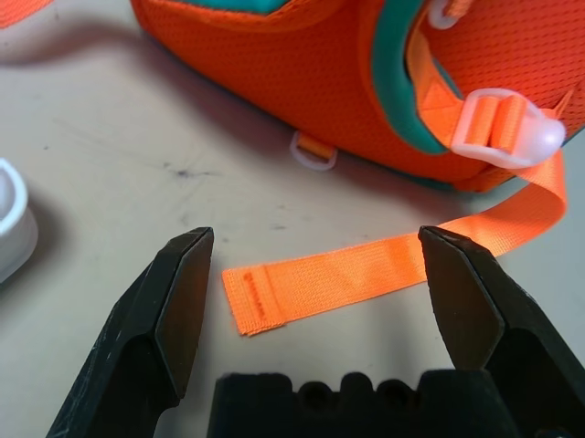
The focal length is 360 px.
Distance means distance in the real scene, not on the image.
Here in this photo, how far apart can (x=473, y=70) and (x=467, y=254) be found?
0.323ft

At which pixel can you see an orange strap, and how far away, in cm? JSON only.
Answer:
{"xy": [365, 275], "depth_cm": 16.2}

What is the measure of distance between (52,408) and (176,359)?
4.5 centimetres

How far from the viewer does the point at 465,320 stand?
0.303 feet

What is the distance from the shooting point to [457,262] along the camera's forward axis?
9.9 centimetres

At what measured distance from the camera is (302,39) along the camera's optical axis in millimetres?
142

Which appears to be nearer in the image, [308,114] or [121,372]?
[121,372]

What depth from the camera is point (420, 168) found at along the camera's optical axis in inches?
7.37

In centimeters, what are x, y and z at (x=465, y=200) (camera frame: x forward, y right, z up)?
(22.6, 11.3, 1.2)

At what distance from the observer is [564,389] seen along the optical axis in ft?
0.213

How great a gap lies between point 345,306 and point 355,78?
3.76 inches

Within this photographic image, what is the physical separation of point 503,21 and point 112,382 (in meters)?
0.179

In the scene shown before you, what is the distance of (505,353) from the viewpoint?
78 mm

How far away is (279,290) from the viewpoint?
0.141m

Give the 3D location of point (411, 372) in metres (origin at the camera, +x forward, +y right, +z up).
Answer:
(0.149, 0.052, -0.064)

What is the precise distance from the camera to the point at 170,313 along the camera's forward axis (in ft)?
0.273

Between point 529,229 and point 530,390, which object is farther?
point 529,229
